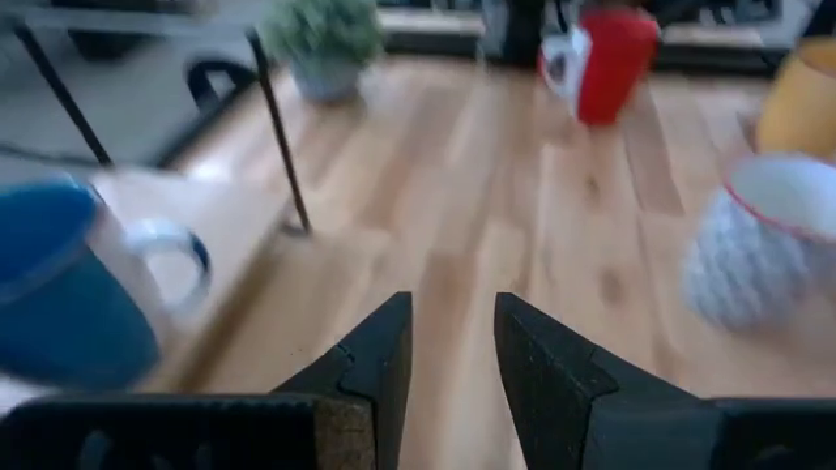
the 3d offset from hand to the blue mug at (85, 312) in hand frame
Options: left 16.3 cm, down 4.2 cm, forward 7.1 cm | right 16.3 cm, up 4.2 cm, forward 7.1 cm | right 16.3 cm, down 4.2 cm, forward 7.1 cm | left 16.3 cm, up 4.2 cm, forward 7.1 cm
left 16.3 cm, down 4.2 cm, forward 7.1 cm
